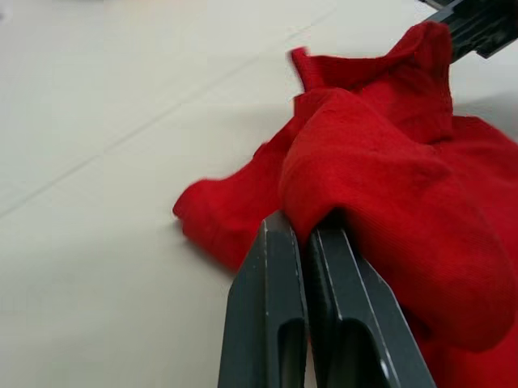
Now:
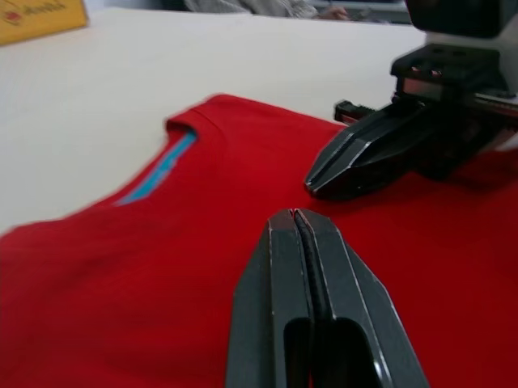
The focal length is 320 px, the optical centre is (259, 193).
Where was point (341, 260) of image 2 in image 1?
on the gripper
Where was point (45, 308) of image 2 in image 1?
out of view
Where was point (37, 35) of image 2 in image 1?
out of view
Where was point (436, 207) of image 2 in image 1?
out of view
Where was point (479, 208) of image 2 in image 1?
out of view
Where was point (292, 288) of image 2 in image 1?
on the gripper
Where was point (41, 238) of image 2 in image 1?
hidden
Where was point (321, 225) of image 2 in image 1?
on the gripper
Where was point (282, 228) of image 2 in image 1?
on the gripper
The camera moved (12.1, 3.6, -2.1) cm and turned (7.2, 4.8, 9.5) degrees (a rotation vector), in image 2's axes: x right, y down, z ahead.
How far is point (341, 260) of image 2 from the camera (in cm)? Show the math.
In image 1: it moves with the camera, so can't triangulate
Estimated depth ~ 6.7 cm
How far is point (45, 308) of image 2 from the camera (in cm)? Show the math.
In image 1: out of view, so can't triangulate
Estimated depth ~ 11.6 cm
